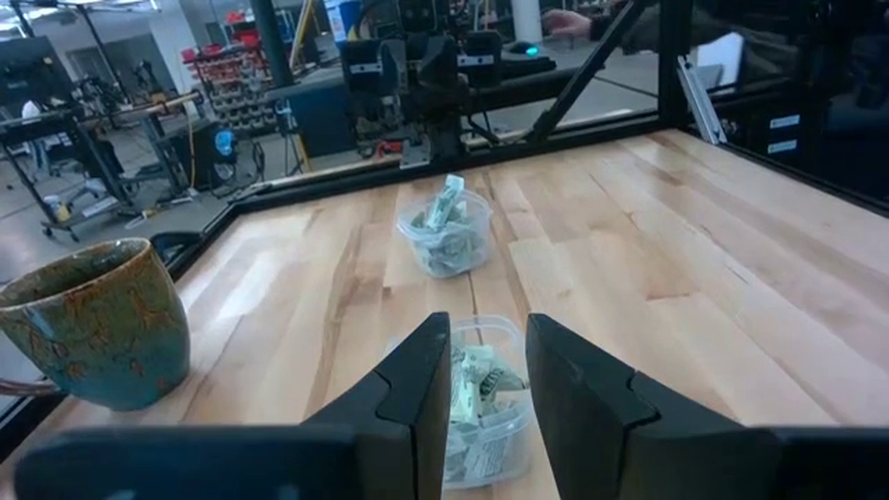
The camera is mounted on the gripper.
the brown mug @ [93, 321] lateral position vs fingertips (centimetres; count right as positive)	-24.8
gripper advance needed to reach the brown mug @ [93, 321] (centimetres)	16.7
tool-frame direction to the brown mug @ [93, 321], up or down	down
